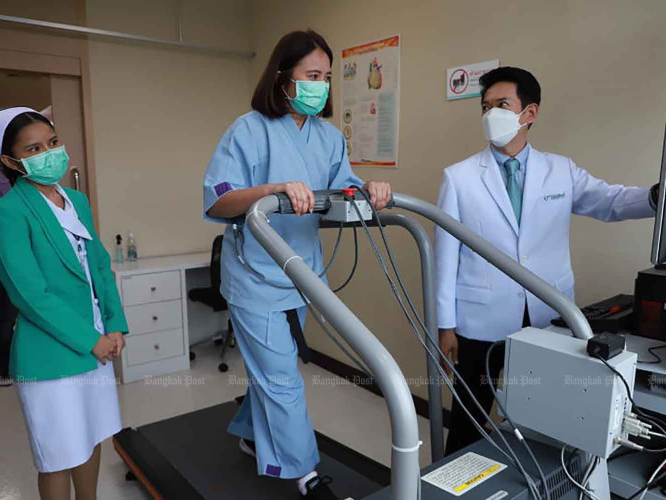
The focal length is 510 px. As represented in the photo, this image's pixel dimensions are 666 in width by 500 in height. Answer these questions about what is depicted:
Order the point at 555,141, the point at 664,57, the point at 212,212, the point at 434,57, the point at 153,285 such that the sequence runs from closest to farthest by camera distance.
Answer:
the point at 212,212
the point at 664,57
the point at 555,141
the point at 434,57
the point at 153,285

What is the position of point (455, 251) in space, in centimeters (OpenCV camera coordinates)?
(44, 1, 183)

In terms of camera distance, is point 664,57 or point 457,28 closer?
point 664,57

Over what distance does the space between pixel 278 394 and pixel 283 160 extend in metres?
0.78

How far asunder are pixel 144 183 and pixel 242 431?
8.22 feet

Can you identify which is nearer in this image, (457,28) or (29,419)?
(29,419)

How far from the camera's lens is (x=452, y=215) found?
1827mm

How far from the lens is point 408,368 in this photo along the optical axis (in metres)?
2.99

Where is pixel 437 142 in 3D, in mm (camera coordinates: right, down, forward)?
(566, -580, 2738)

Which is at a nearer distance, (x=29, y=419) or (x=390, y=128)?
(x=29, y=419)

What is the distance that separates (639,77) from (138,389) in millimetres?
3307

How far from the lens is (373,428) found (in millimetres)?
2855

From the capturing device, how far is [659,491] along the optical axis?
4.48 feet

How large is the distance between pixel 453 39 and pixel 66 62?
268cm

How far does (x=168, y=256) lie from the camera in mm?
4116

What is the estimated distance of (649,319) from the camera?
1.52 meters

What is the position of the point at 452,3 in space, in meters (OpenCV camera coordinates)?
(0.61, -1.25, 2.58)

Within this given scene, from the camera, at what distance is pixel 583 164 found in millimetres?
2159

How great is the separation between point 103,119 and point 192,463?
268cm

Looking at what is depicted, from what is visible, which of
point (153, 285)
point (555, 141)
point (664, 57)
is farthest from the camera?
point (153, 285)

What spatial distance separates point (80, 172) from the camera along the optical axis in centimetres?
380

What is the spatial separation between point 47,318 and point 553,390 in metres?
1.41

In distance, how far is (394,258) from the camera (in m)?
3.02
